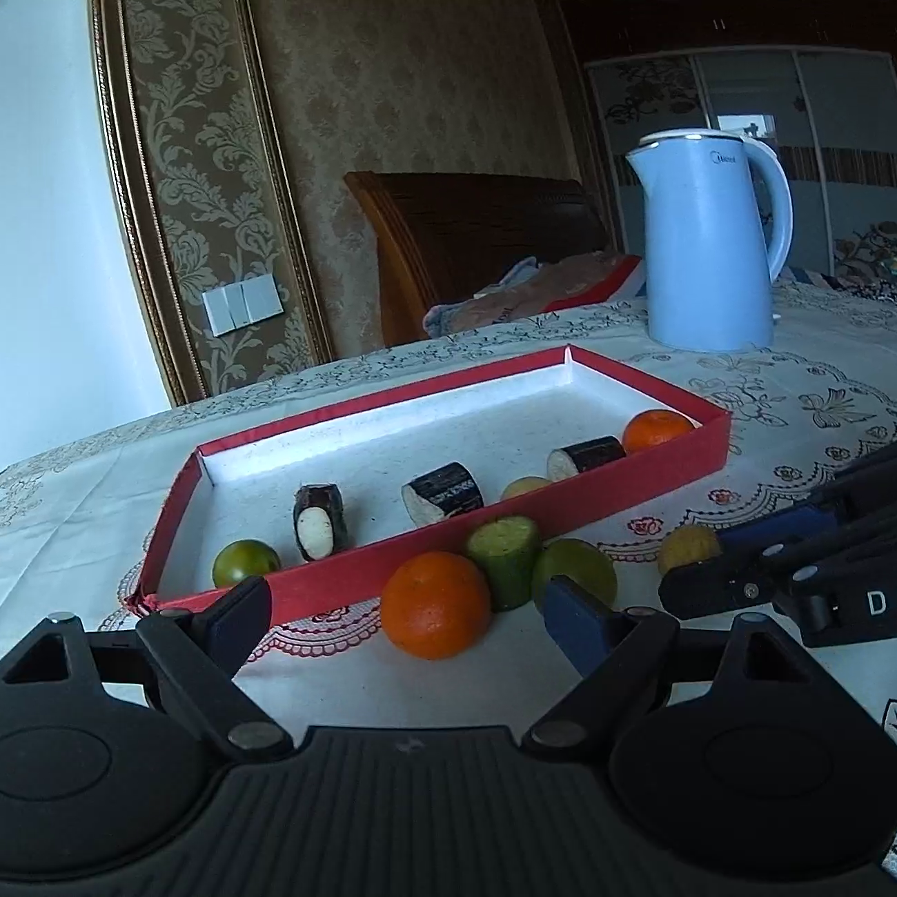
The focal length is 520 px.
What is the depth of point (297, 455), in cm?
39.0
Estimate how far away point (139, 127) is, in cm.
72.0
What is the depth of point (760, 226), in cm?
41.3
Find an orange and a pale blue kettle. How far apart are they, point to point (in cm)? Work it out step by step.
Orange: pixel (435, 602), depth ~ 18.1 cm
Pale blue kettle: pixel (711, 263), depth ~ 42.6 cm
Offset in the image plane ~ 38.5 cm
Depth offset = 42.6 - 18.1 = 24.5 cm
Distance = sqrt(offset in the image plane**2 + depth offset**2) = sqrt(38.5**2 + 24.5**2) = 45.6 cm
